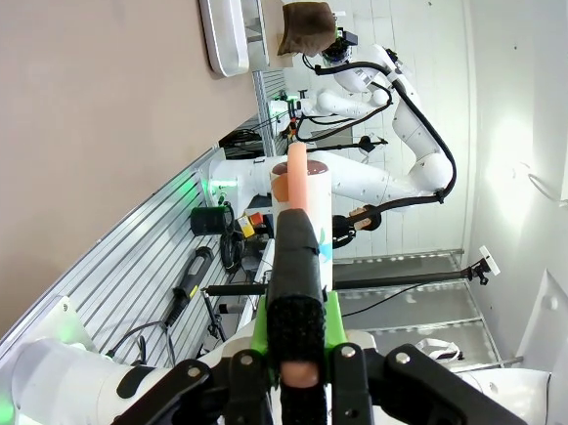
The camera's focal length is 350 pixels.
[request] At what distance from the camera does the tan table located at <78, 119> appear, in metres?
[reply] It's roughly 0.33 metres from the lens.
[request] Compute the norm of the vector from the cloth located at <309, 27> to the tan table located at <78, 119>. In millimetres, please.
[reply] Around 625 millimetres, point to point.
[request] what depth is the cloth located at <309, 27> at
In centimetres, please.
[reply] Looks like 77 centimetres.
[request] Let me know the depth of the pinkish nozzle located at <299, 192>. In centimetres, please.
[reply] Estimated at 19 centimetres.
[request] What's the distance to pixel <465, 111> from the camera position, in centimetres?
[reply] Close to 364 centimetres.
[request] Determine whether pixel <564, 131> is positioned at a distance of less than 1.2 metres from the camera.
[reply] No.
